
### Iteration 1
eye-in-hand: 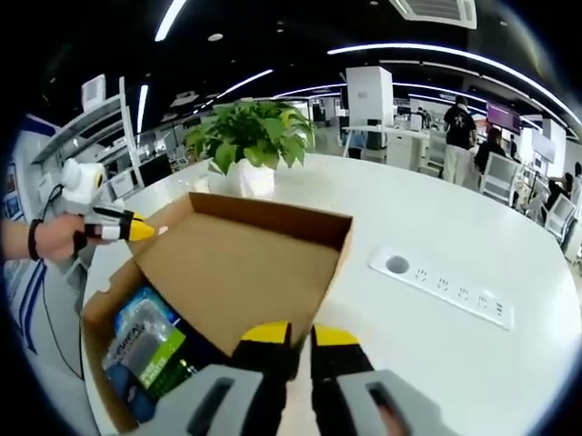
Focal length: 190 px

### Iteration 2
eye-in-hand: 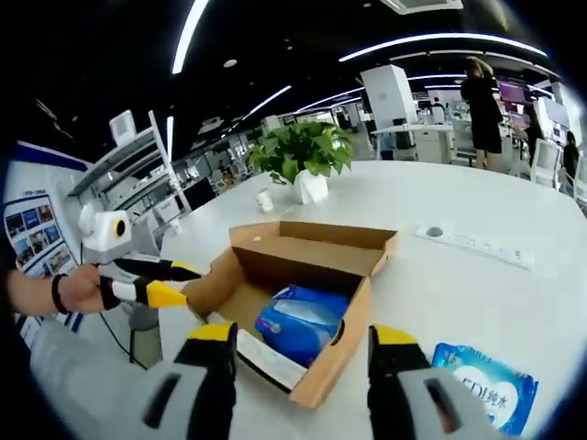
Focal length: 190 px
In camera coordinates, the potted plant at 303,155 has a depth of 56.3 cm.

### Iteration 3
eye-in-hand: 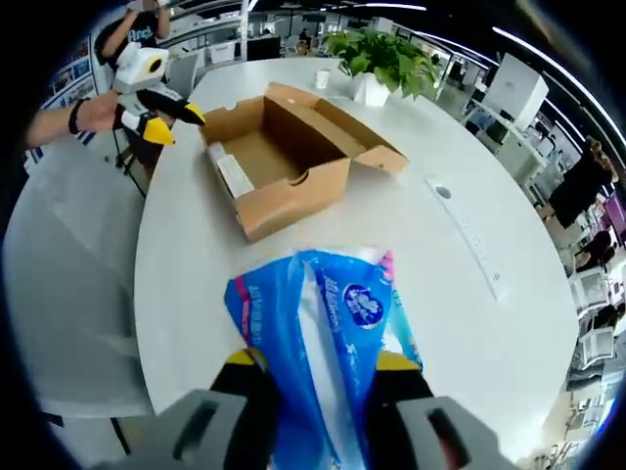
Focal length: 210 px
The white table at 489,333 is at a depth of 24.1 cm.

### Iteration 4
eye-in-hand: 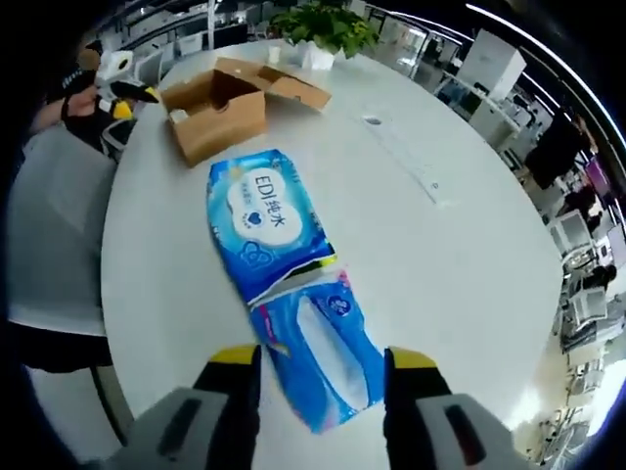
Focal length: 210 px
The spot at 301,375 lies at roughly 14.0 cm from the camera.
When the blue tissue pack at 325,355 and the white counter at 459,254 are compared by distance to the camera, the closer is the blue tissue pack.
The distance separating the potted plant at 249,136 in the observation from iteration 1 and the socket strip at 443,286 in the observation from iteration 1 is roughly 51.7 cm.
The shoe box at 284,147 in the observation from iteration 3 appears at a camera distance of 37.3 cm.
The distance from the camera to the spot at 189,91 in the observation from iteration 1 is 366.4 cm.
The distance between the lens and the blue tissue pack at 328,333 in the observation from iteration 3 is 7.4 cm.
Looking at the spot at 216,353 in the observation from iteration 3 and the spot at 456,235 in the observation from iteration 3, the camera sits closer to the spot at 216,353 in the observation from iteration 3.
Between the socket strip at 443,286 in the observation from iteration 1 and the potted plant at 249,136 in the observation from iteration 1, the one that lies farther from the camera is the potted plant.
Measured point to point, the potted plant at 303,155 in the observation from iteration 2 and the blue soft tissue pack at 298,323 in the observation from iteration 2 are 49.7 cm apart.
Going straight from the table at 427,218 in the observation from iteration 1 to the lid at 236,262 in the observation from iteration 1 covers 42.8 cm.
